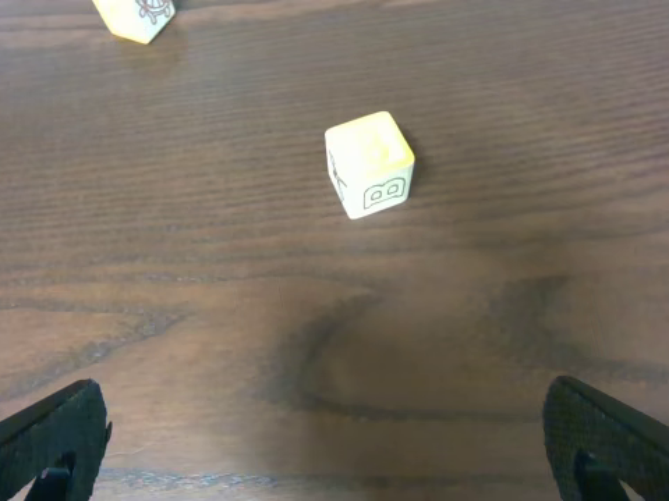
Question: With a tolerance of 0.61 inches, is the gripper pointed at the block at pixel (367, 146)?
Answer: no

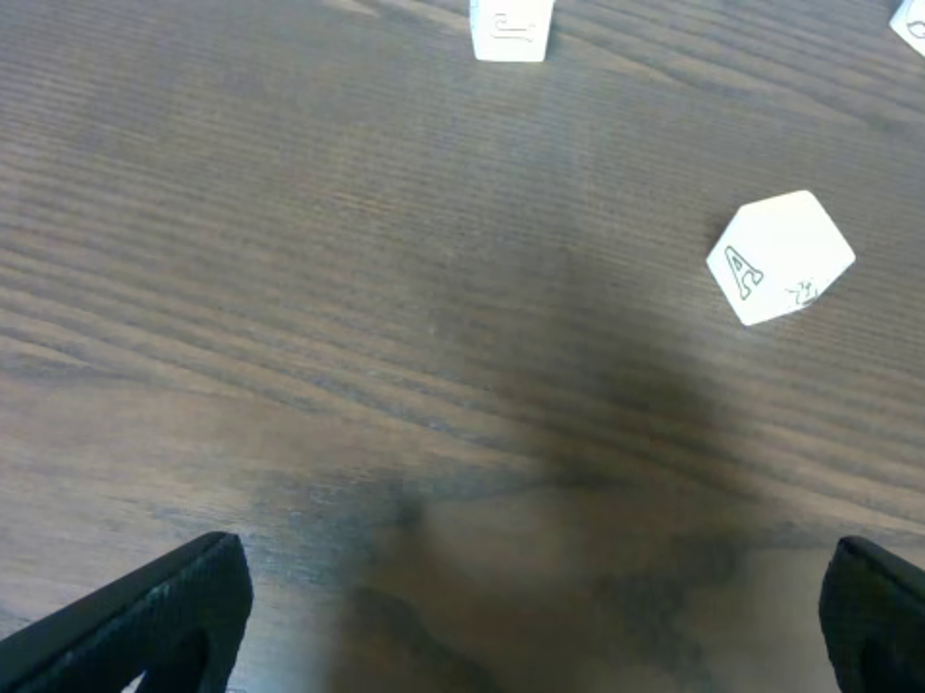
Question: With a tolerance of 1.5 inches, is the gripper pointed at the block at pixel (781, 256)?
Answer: no

